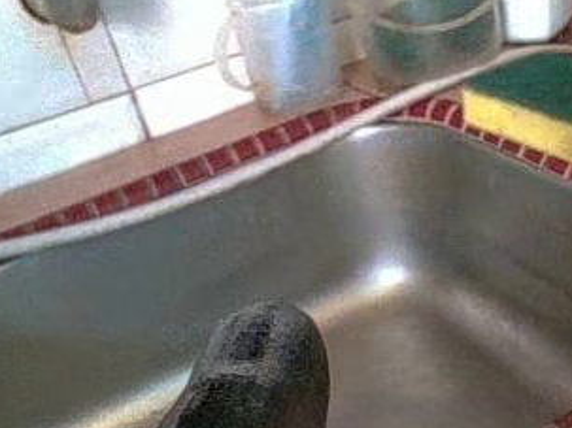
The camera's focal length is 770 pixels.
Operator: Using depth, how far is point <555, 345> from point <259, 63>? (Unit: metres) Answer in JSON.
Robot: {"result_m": 0.275}
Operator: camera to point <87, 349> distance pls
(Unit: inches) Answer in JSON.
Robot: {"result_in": 20.4}
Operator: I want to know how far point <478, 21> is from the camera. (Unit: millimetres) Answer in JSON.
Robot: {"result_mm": 519}
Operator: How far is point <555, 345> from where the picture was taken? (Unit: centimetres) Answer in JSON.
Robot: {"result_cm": 46.5}
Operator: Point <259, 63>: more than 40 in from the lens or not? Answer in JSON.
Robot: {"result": false}
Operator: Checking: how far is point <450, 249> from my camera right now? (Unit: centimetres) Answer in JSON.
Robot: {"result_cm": 54.0}
